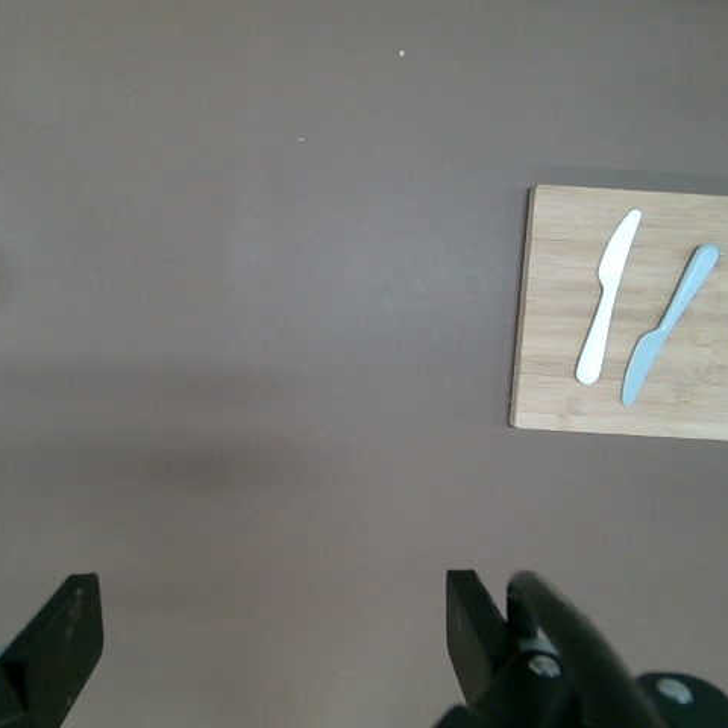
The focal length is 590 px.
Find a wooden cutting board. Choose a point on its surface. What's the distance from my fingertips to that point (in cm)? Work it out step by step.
Where the fingertips would meet: at (272, 580), depth ≈ 16.4 cm
Wooden cutting board: at (707, 390), depth ≈ 58.2 cm
Ahead = object depth − fingertip depth = 58.2 − 16.4 = 41.8 cm
Right of the fingertips ≈ 40.7 cm
Down from the fingertips ≈ -3.6 cm
Distance = √(ahead² + right² + down²) = √(41.8² + 40.7² + (-3.6)²) = 58.5 cm
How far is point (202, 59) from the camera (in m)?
0.56
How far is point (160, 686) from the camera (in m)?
0.62
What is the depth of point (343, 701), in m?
0.62
